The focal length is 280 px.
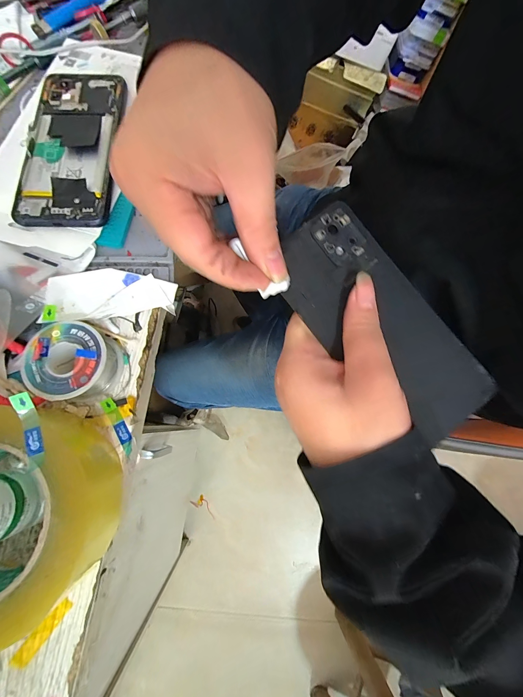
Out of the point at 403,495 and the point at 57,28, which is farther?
the point at 57,28

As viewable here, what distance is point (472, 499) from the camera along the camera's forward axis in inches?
5.84

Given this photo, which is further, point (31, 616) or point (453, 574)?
point (31, 616)

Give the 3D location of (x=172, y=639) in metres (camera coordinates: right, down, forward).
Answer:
(-0.275, 0.893, 0.853)

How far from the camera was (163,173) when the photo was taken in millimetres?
121

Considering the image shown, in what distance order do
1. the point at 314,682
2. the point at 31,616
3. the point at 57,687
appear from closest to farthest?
the point at 31,616 → the point at 57,687 → the point at 314,682

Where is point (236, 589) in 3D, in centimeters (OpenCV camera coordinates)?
(-7.6, 72.7, 83.6)

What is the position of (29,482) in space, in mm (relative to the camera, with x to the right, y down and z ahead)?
(-144, 83, 172)

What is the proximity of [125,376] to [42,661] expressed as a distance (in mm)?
182

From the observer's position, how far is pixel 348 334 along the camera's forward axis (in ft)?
0.538

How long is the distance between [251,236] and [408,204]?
19.0 cm

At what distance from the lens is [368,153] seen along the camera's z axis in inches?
10.40

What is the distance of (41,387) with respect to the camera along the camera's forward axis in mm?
183

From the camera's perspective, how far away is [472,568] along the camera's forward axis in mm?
115

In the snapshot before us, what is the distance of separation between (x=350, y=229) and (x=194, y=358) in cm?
37.9

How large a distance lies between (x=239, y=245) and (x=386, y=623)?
19.4 cm

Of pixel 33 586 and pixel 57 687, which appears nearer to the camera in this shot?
pixel 33 586

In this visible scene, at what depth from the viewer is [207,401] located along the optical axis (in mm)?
520

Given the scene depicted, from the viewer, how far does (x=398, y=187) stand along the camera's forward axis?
25.9cm

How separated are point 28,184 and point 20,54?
167 millimetres

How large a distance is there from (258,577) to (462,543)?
943 mm

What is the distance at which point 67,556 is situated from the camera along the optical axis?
0.146m

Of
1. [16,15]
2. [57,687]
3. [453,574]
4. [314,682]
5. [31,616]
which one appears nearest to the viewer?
[453,574]
